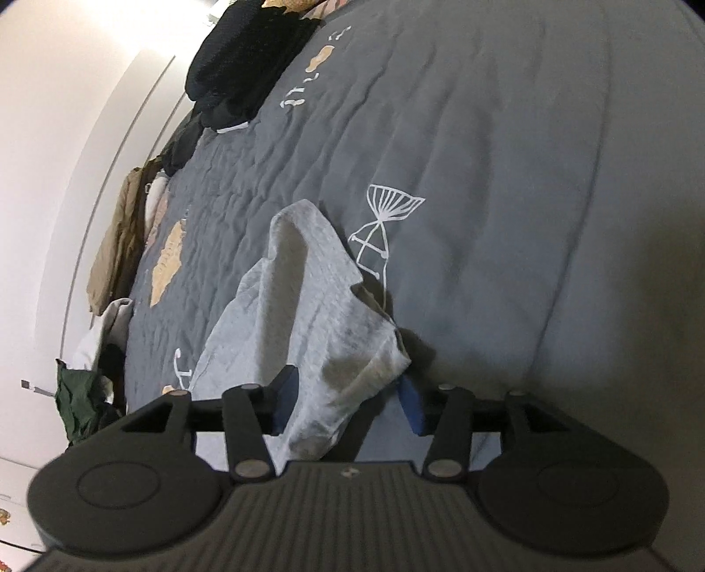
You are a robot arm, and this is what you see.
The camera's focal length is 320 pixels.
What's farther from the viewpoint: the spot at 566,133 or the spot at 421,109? The spot at 421,109.
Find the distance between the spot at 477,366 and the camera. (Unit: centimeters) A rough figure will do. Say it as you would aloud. Thirteen centimetres.
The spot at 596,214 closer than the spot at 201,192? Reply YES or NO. YES.
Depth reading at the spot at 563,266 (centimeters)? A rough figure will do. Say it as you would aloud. Eleven centimetres.
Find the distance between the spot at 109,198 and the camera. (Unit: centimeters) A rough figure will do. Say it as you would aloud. One hundred twenty-two centimetres.
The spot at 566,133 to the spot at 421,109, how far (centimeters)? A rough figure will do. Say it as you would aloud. Eleven centimetres.
